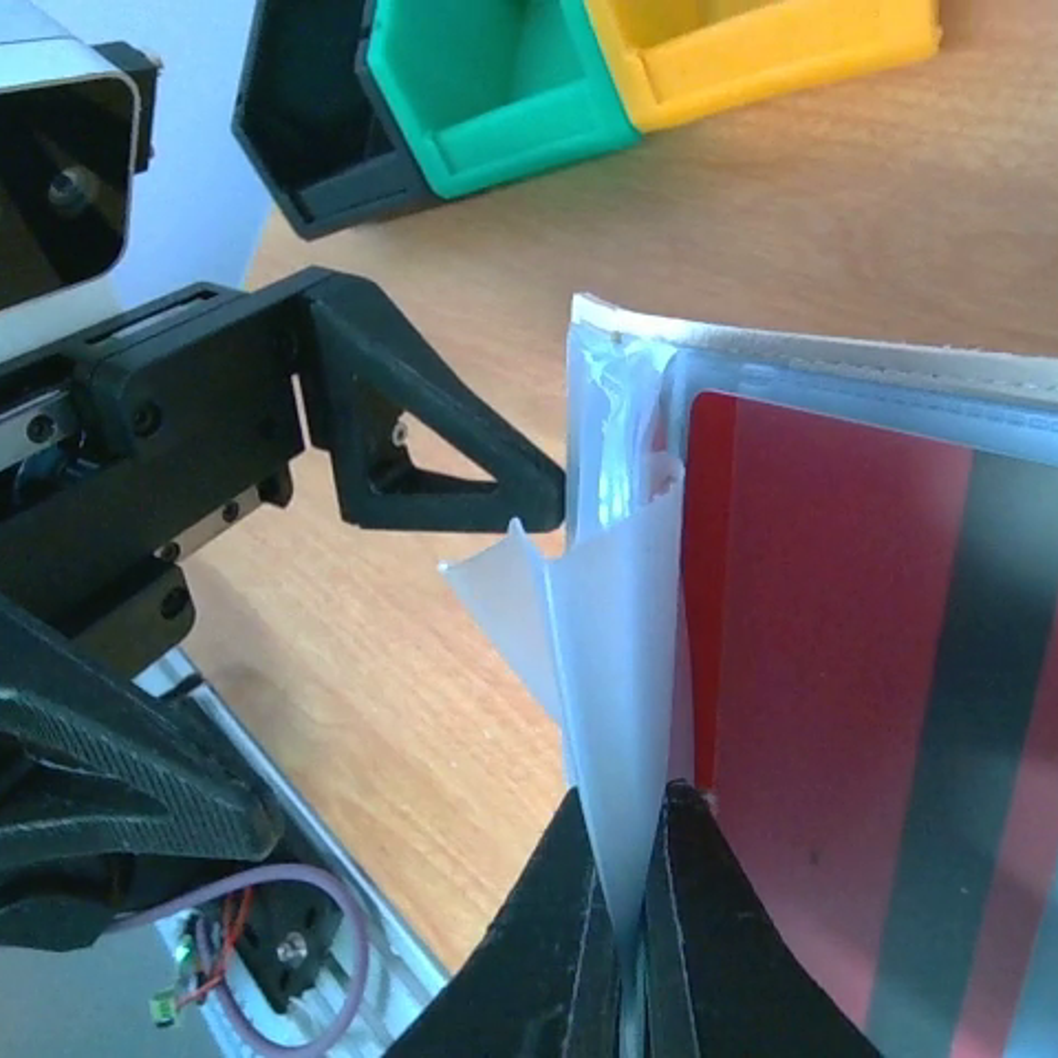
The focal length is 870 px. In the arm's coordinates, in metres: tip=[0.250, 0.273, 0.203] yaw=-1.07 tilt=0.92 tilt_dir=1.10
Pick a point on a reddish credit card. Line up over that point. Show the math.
Reddish credit card: at (909, 600)
Going straight down, the gripper lands at: (781, 813)
Error right in the picture ≈ 0.025 m
Error up in the picture ≈ 0.026 m
Picture right, in the arm's axes = (cos(yaw), sin(yaw)) = (cos(-1.07), sin(-1.07)) = (0.480, -0.877)
Picture up, in the arm's axes = (-sin(yaw), cos(yaw)) = (0.877, 0.480)
Move = error right × picture right + error up × picture up = 0.025 × (0.480, -0.877) + 0.026 × (0.877, 0.480) = (0.035, -0.009) m
Target = tip + move = (0.250, 0.273) + (0.035, -0.009) = (0.285, 0.264) m
Length of the move = √(0.035² + (-0.009)²) = 0.036 m
Lined up before moving (within 0.02 m)? 0.036 ≥ 0.02, so no
